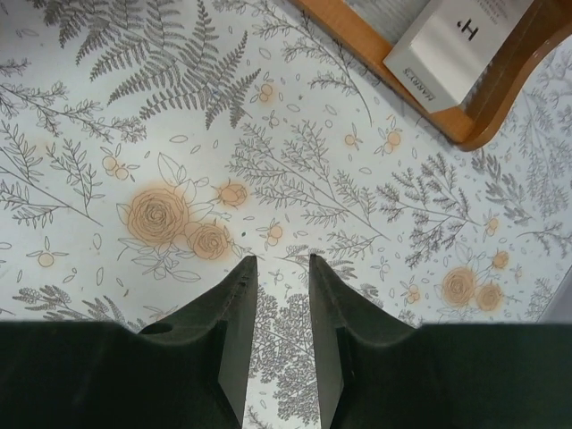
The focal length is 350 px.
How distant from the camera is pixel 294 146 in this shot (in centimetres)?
27.7

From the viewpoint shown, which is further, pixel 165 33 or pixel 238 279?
pixel 165 33

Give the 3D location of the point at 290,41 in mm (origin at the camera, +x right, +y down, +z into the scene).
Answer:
(3, -136, 269)

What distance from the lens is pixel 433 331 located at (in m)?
0.033

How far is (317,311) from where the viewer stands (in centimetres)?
11.0

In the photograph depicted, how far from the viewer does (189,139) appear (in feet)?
0.831

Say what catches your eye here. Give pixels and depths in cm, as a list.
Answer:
- floral cloth (282, 260): 28.2 cm

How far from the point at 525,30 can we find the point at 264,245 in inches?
11.64

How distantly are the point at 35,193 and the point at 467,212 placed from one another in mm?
353

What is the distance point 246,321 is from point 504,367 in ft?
0.276

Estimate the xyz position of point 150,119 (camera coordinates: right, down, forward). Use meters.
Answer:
(-0.095, -0.069, 0.244)

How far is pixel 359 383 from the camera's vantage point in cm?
5.5

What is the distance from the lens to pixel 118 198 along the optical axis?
0.797ft

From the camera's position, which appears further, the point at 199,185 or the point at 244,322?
the point at 199,185

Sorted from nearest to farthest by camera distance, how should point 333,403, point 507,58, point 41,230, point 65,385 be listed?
1. point 65,385
2. point 333,403
3. point 41,230
4. point 507,58

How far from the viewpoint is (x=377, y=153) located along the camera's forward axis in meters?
0.298

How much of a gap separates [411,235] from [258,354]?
0.168 m

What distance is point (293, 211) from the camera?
0.281m
